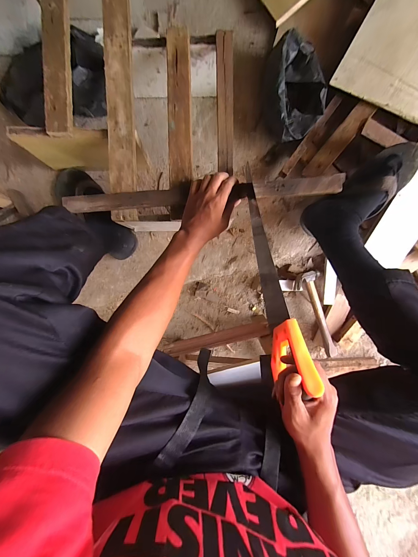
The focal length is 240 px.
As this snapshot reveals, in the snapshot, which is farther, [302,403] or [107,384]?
[302,403]

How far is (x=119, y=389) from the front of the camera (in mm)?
247

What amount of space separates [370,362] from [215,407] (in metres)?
0.585

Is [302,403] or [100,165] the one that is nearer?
[302,403]

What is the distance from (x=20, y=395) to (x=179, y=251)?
273 mm

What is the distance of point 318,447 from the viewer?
0.318m

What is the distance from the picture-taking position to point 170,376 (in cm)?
37.8

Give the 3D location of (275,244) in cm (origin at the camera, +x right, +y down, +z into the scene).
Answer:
(18.7, -9.4, 67.5)

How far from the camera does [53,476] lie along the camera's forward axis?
0.172 m

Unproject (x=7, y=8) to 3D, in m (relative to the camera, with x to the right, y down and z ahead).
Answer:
(-0.470, -0.629, 0.564)

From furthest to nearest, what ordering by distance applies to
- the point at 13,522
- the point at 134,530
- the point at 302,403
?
the point at 302,403 > the point at 134,530 > the point at 13,522

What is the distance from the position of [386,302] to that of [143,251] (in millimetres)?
574

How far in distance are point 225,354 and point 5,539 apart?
61.8cm

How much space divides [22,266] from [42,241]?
0.073 meters

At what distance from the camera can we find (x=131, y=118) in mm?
488

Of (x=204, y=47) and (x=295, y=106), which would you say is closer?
(x=204, y=47)

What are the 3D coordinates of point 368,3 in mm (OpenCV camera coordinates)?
(352, -609, 535)

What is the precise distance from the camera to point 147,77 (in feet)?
1.872

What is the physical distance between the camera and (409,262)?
2.200ft

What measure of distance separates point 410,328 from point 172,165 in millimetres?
532

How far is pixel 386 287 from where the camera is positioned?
1.509 ft

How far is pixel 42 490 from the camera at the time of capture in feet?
0.535

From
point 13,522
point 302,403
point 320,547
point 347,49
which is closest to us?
point 13,522
